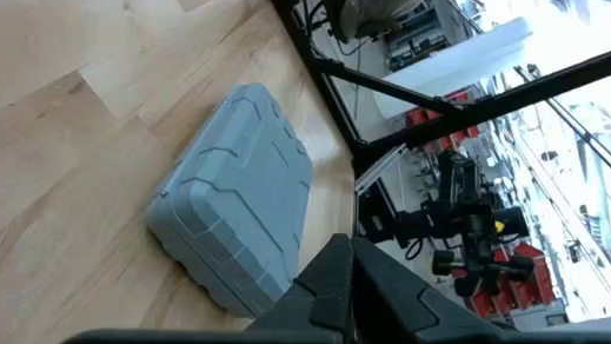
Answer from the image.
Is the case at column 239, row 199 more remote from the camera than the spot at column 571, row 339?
Yes.
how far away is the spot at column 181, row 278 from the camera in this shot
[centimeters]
The z-distance from the camera to the spot at column 181, row 278 is 25.3cm.
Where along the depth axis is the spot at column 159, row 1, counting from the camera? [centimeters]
The picture puts the spot at column 159, row 1 at a depth of 34.7cm.
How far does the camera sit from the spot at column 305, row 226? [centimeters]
The spot at column 305, row 226 lies at roughly 45.9cm from the camera.
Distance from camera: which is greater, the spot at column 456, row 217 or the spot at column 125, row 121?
Of the spot at column 456, row 217 and the spot at column 125, row 121, the one with the larger depth is the spot at column 456, row 217.
